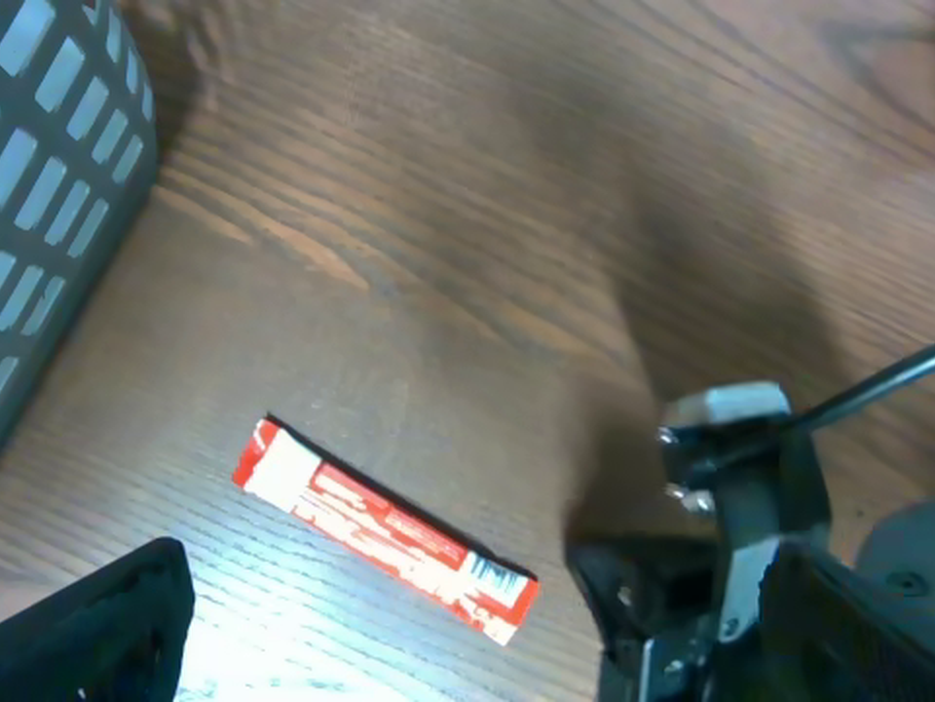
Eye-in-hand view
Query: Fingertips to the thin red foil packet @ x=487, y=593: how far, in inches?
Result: 9.3
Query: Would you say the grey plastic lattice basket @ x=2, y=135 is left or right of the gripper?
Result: left
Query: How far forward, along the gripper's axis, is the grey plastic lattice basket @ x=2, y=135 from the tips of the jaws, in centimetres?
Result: 13.3
